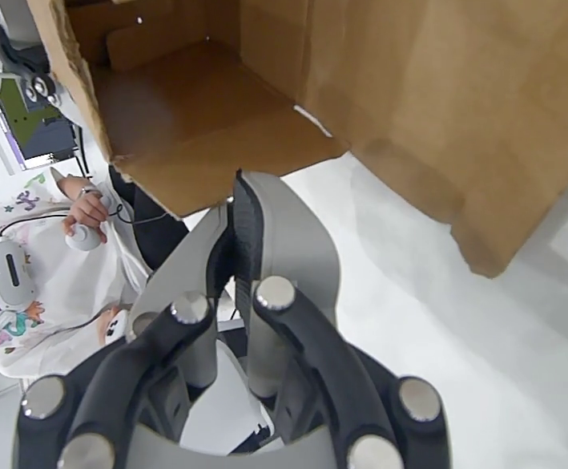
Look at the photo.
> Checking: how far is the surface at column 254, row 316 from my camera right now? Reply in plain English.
The estimated depth of the surface at column 254, row 316 from the camera is 8.7 centimetres.
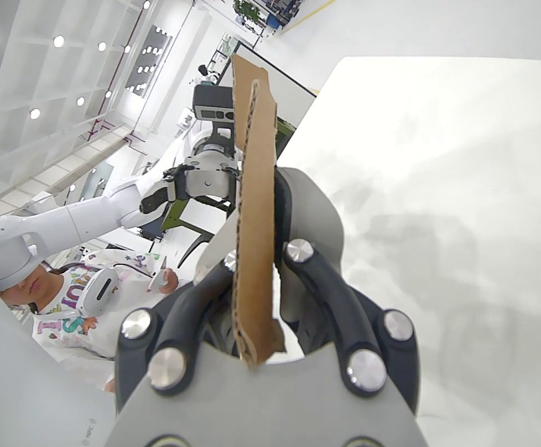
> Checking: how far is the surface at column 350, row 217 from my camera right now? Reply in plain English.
The estimated depth of the surface at column 350, row 217 from the camera is 38.6 centimetres.
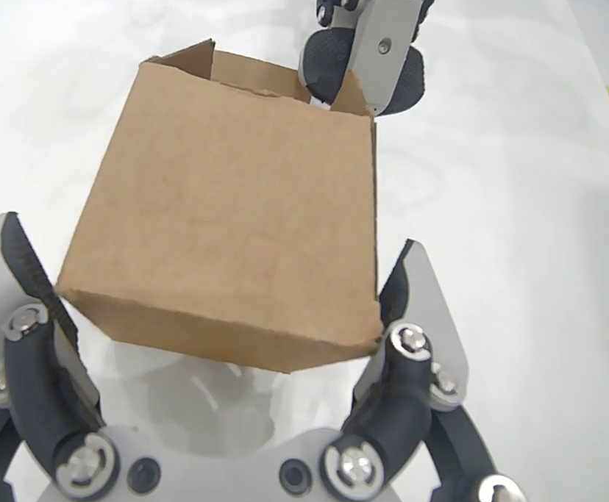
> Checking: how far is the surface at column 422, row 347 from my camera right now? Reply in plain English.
The estimated depth of the surface at column 422, row 347 from the camera is 9.1 centimetres.
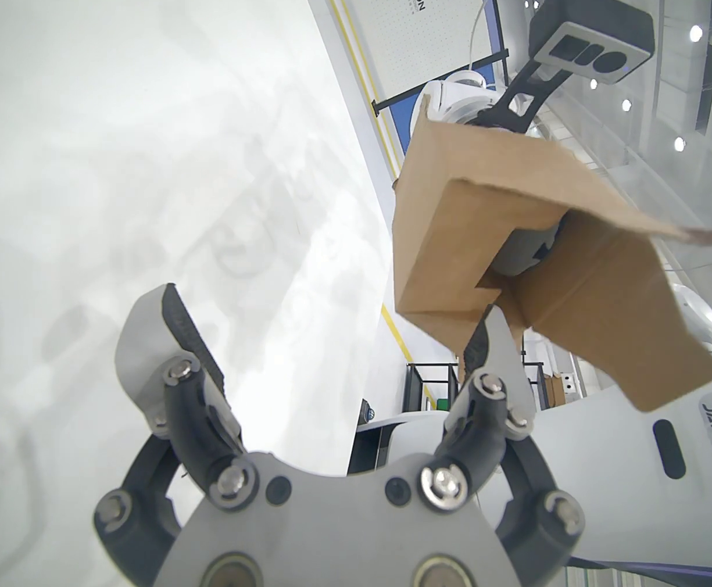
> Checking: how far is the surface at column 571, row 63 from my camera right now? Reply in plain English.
The estimated depth of the surface at column 571, row 63 from the camera is 16.6 centimetres.
